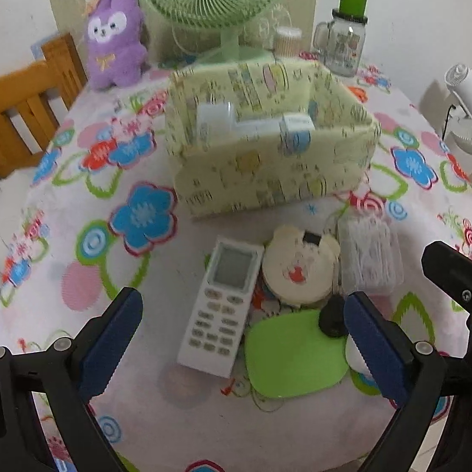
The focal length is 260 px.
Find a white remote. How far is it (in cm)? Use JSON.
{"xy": [212, 339], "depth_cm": 19.0}
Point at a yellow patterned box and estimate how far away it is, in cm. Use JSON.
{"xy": [285, 166], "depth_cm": 22.2}
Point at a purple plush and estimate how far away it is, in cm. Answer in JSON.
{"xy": [117, 53], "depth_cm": 39.0}
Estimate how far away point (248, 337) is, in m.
0.20
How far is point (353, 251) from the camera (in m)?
0.24
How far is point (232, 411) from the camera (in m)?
0.17
